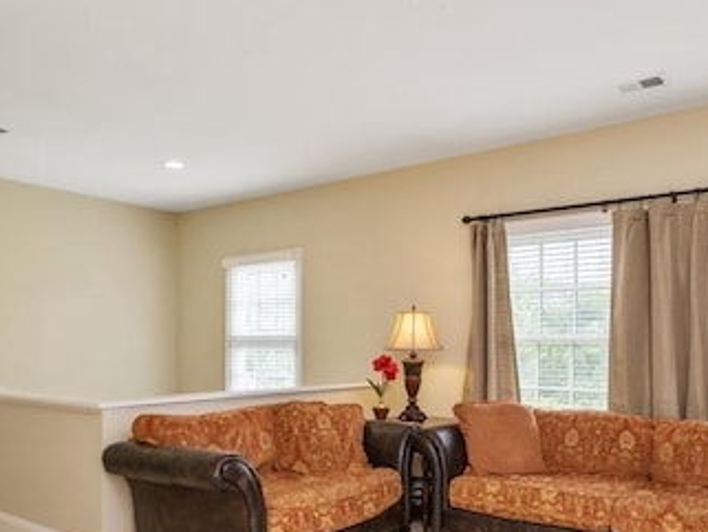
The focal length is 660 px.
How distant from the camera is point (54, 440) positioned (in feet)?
12.6

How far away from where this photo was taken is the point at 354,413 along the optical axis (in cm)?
394

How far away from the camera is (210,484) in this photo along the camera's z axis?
116 inches

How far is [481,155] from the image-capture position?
4.80 metres

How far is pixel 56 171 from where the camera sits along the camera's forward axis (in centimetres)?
562

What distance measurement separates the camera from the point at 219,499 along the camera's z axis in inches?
120

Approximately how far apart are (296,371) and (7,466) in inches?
93.8

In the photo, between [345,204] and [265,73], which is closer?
[265,73]

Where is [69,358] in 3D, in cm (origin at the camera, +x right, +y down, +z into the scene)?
(-253, 86, 620)

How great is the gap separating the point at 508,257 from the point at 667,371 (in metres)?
1.35

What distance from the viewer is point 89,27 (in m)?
3.17

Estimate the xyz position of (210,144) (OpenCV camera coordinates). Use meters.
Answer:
(-0.96, -0.81, 4.81)

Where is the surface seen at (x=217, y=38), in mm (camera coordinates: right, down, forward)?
(-601, -1010, 3235)

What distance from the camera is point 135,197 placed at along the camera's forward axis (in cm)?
651

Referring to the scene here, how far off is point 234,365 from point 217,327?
1.45 ft

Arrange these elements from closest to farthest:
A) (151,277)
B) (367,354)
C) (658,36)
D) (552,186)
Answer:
(658,36), (552,186), (367,354), (151,277)

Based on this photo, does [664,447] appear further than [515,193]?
No

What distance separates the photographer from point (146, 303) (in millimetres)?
6833

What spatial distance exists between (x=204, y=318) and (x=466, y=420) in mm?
3737

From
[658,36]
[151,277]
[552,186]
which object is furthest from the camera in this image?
[151,277]

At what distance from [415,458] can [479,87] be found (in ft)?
6.97

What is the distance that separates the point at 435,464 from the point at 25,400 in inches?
95.7

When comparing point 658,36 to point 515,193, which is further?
point 515,193
